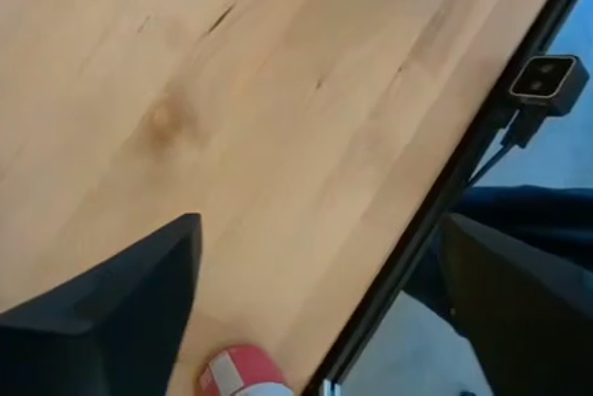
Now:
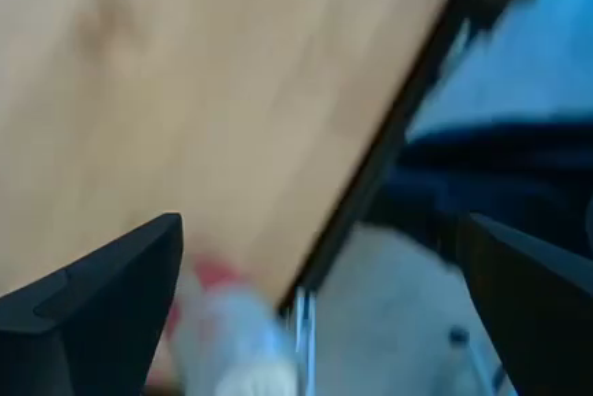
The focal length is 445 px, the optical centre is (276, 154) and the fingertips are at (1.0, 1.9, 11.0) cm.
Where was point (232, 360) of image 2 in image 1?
out of view
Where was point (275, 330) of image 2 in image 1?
out of view
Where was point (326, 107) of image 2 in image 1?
[365, 202]
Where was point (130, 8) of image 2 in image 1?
[195, 111]
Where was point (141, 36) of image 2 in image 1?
[203, 135]
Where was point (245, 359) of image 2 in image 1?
out of view
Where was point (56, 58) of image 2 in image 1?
[125, 154]
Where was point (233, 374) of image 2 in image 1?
out of view
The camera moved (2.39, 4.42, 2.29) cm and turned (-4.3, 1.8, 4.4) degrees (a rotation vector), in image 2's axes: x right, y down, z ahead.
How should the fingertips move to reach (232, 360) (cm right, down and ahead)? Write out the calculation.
In image 1: out of view, so can't triangulate
Estimated depth ≈ 22.9 cm
Right of the camera = (x - centre x) * depth / focal length = (232 - 276) * 22.9 / 445 = -2.3 cm
Down from the camera = (y - centre y) * depth / focal length = (360 - 154) * 22.9 / 445 = 10.6 cm
From the fingertips = (right, down, depth) - fingertips = (-2.3, 10.6, 22.9) - (1.0, 1.9, 11.0) = (-3.3, 8.7, 11.9) cm
Between the fingers? no
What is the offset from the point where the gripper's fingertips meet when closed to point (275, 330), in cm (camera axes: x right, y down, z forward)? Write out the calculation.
In image 1: out of view, so can't triangulate
Estimated depth ≈ 25.2 cm
Right of the camera = (x - centre x) * depth / focal length = (275 - 276) * 25.2 / 445 = -0.1 cm
Down from the camera = (y - centre y) * depth / focal length = (330 - 154) * 25.2 / 445 = 10.0 cm
From the fingertips = (right, down, depth) - fingertips = (-0.1, 10.0, 25.2) - (1.0, 1.9, 11.0) = (-1.1, 8.1, 14.2) cm
Between the fingers? no
